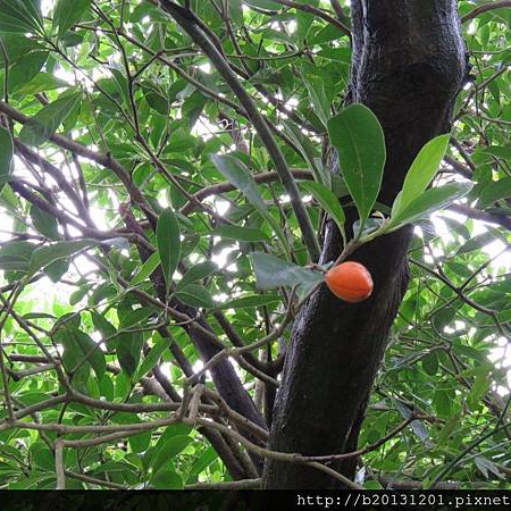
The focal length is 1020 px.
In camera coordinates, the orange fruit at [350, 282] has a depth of 600 millimeters.
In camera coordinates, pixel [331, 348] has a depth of 764 millimeters.
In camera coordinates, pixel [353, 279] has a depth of 599 millimeters.
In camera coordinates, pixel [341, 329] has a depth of 758 millimeters.
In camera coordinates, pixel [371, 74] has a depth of 731 millimeters.
